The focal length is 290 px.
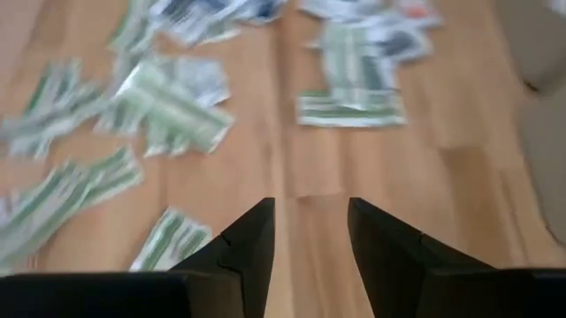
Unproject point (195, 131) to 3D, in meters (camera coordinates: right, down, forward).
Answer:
(-0.073, -0.023, 0.228)

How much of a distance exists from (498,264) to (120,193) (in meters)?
0.28

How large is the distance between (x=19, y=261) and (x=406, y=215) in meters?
0.28

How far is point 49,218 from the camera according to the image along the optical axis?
204 millimetres

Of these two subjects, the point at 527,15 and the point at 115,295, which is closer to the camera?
the point at 115,295

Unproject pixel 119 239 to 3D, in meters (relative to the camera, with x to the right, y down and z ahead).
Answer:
(-0.120, 0.057, 0.204)

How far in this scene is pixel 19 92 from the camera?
23.3 cm

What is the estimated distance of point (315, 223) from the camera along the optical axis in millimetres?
213

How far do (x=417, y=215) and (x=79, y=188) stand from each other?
256mm

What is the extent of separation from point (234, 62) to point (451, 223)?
0.22 metres

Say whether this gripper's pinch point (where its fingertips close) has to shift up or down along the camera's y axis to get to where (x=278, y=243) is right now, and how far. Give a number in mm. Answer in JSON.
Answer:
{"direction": "down", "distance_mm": 42}

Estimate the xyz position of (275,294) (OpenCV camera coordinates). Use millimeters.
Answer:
(-8, 93, 198)

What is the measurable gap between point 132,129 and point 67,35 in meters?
0.11

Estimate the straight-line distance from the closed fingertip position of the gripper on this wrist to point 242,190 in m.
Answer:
0.12

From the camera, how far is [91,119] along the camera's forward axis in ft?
0.74

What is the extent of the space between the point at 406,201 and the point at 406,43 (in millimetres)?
144

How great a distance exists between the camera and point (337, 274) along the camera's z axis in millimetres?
203

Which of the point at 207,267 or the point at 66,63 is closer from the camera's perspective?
the point at 207,267

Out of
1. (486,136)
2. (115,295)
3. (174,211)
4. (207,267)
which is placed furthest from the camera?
(486,136)

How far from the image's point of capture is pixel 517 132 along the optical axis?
0.24m

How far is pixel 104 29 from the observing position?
253 millimetres

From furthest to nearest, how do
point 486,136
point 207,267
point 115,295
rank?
point 486,136 → point 207,267 → point 115,295

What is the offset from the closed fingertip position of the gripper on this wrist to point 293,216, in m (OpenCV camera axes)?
(-0.006, 0.024, 0.105)

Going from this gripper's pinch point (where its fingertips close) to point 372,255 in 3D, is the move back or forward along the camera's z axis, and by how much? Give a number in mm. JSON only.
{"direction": "back", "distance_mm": 28}

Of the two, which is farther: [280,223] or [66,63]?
[66,63]

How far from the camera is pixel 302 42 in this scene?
0.26 m

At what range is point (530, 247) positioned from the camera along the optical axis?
211 millimetres
